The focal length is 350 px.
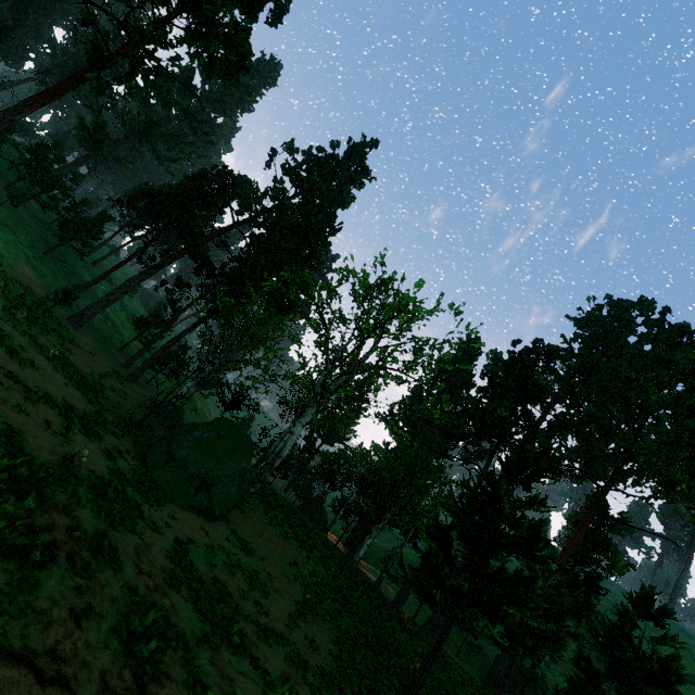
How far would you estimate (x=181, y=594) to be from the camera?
11.2m

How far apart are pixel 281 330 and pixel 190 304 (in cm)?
1393

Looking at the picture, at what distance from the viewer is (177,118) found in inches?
2881

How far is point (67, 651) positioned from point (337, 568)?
19.7 m

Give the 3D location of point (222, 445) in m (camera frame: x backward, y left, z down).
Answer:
(-22.39, 8.08, 6.33)

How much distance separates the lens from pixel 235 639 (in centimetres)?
1151

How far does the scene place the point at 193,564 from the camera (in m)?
13.7

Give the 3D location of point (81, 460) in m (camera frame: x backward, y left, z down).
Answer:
(-11.37, 8.69, 3.71)

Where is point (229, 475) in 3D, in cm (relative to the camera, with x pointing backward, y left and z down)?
(-2123, 720, 780)

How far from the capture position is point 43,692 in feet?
18.4

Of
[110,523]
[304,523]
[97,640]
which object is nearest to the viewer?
[97,640]

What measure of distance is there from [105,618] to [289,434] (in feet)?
62.9

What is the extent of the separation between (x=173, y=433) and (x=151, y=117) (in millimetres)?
66330

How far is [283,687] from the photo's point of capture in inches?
414

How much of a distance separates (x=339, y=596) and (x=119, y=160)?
86392mm

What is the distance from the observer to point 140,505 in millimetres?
13680

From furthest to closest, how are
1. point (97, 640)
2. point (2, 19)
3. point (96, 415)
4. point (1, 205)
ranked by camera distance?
point (2, 19), point (1, 205), point (96, 415), point (97, 640)

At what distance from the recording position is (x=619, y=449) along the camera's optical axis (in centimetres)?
3800

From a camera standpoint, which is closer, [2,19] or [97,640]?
[97,640]

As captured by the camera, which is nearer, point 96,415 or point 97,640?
point 97,640

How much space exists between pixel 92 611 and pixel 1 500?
3184mm

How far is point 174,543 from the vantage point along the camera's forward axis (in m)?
13.6

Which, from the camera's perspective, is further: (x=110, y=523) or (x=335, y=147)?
(x=335, y=147)
